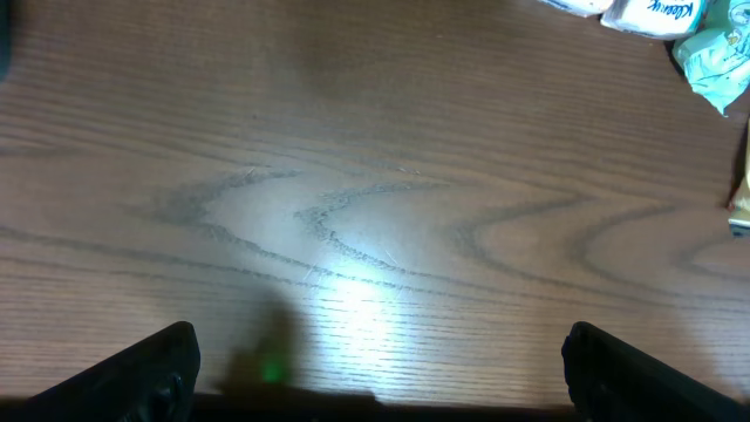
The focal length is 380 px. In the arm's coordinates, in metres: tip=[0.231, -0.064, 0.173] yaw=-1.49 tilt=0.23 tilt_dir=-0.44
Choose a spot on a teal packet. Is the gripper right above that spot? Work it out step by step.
Teal packet: at (711, 54)
Spot straight below the gripper: (346, 194)
Gap right in the picture ≈ 0.239 m
Gap up in the picture ≈ 0.096 m
Picture right, in the arm's axes = (cos(yaw), sin(yaw)) = (cos(-1.49), sin(-1.49)) = (0.081, -0.997)
Picture up, in the arm's axes = (-sin(yaw), cos(yaw)) = (0.997, 0.081)
Move = gap right * picture right + gap up * picture up = 0.239 * (0.081, -0.997) + 0.096 * (0.997, 0.081) = (0.115, -0.231) m
New position = tip + move = (0.231, -0.064) + (0.115, -0.231) = (0.346, -0.295) m
Length of the move = sqrt(0.115^2 + (-0.231)^2) = 0.258 m
Lined up (within 0.02 m)? 0.258 >= 0.02, so no
